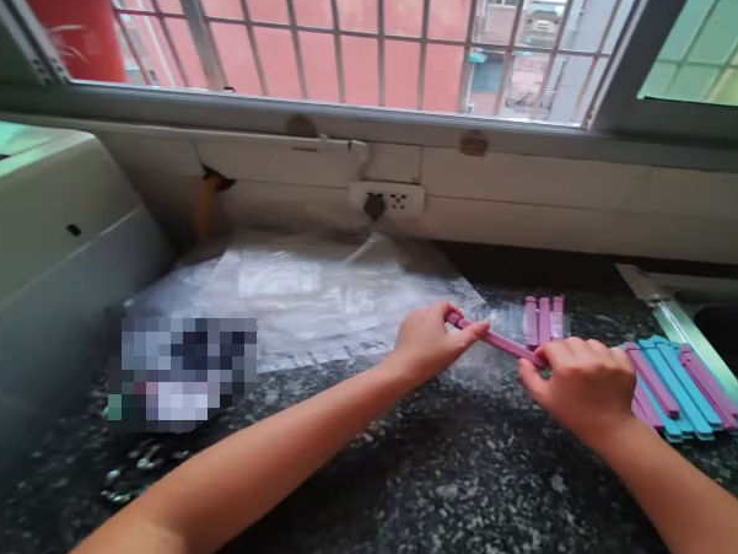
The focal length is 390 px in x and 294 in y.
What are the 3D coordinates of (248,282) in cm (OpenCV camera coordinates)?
(-15.3, 1.2, 54.0)

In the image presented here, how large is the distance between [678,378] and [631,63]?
0.524 meters

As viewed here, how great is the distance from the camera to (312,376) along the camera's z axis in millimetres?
428

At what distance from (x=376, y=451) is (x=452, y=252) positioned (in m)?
0.434

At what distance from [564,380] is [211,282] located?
1.517ft

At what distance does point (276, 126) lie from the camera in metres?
0.582

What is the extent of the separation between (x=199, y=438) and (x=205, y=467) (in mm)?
138

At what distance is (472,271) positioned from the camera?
23.63 inches

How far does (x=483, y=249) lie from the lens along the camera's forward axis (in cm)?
67.0

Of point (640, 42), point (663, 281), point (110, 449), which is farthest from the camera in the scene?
point (663, 281)

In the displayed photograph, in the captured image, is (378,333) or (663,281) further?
(663,281)

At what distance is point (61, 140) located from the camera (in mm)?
511

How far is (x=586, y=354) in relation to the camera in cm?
30.7

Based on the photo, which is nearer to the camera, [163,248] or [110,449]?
[110,449]

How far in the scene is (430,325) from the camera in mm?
356

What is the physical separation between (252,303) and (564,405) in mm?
391

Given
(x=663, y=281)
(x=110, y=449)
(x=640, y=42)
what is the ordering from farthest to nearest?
(x=663, y=281) > (x=640, y=42) > (x=110, y=449)

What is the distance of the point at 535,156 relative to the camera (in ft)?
1.802

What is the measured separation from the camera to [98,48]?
3.470 ft

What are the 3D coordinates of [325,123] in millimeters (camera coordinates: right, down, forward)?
(-54, -275, 568)

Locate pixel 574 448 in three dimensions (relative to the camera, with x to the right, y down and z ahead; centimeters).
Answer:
(19.7, 21.9, 33.0)

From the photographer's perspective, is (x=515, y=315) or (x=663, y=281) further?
(x=663, y=281)

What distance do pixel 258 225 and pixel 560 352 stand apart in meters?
0.537
